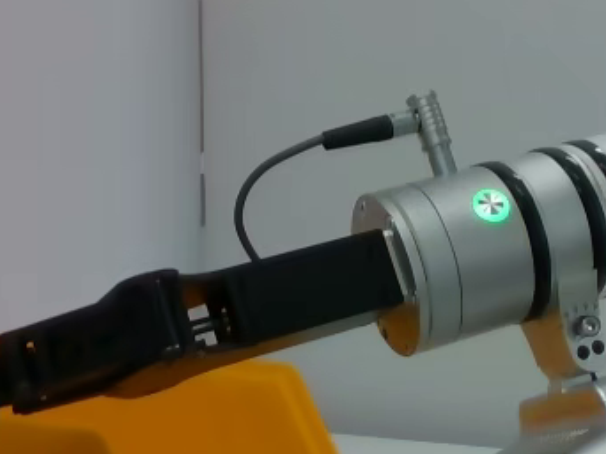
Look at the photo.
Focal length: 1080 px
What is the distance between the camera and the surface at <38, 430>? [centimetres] 40.2 cm
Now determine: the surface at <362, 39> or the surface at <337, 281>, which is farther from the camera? the surface at <362, 39>
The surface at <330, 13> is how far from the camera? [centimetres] 85.4 cm
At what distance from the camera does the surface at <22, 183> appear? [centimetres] 66.5 cm
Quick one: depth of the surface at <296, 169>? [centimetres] 87.7 cm
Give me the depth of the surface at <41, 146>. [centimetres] 68.5 cm
